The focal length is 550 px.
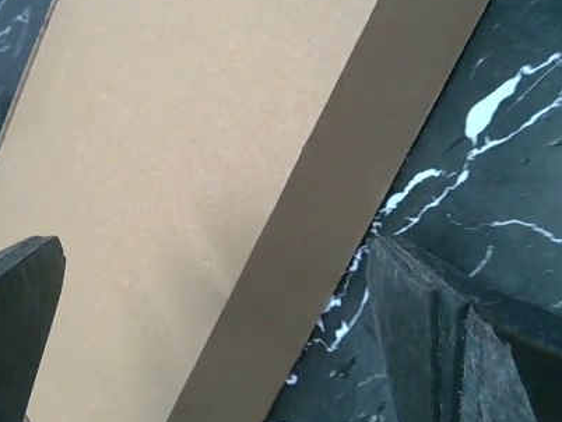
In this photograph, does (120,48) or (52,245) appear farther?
(120,48)

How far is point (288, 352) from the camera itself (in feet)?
0.74

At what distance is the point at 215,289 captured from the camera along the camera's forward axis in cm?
18.6

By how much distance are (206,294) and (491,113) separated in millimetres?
120

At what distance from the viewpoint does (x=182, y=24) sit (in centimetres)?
21.1

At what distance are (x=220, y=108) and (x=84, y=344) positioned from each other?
113 mm

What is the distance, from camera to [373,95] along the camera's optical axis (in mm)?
183

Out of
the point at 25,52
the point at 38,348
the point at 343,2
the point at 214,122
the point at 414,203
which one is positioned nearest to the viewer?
the point at 38,348

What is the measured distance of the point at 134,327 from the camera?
206 millimetres

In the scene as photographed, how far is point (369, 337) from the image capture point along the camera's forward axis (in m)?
0.22

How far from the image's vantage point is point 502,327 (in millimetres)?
86

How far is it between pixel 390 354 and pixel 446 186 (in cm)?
9.2

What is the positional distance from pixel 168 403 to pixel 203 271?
0.05m

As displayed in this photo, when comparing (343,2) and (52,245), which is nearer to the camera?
(52,245)

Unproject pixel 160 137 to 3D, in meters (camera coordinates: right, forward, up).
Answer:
(-0.047, 0.211, 0.029)

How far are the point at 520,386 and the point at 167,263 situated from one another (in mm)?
143

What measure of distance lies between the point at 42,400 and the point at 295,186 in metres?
0.15

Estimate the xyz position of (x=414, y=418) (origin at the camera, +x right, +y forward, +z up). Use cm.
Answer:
(2.8, 12.0, -4.4)

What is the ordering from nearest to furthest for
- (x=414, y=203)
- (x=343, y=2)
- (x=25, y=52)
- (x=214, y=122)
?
(x=343, y=2)
(x=214, y=122)
(x=414, y=203)
(x=25, y=52)

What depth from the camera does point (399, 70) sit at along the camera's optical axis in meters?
0.19

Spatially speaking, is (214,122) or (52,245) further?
(214,122)

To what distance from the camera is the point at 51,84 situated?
0.864 ft

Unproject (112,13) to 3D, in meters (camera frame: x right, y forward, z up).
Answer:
(-0.076, 0.239, 0.089)
